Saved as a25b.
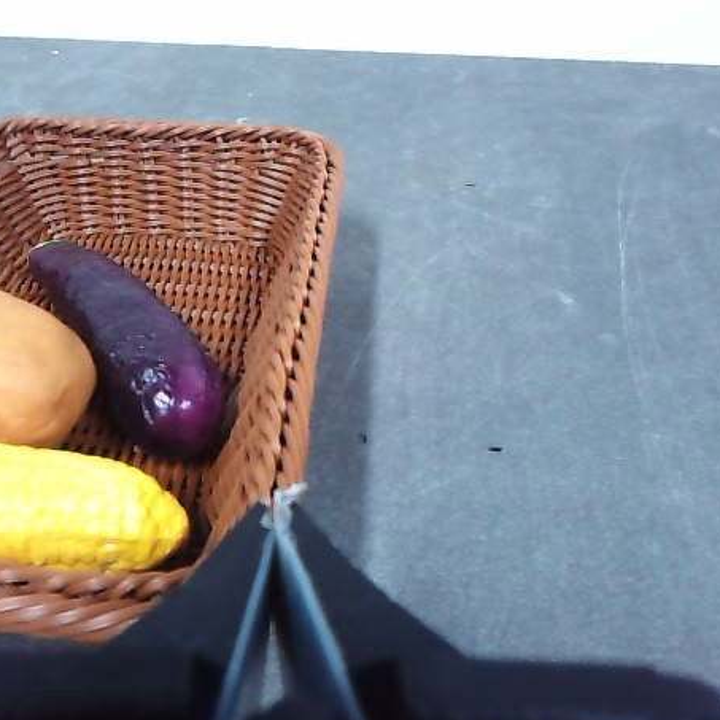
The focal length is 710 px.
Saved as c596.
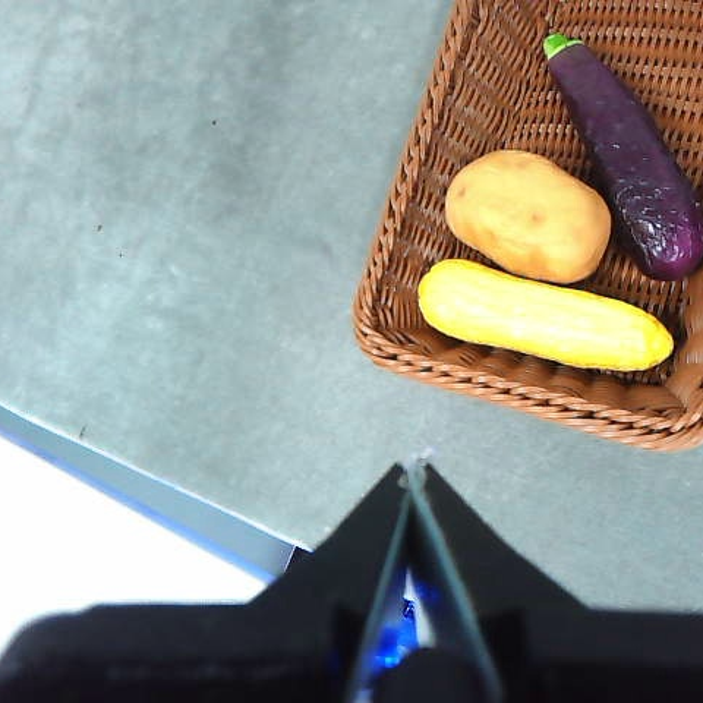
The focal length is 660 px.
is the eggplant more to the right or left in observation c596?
right
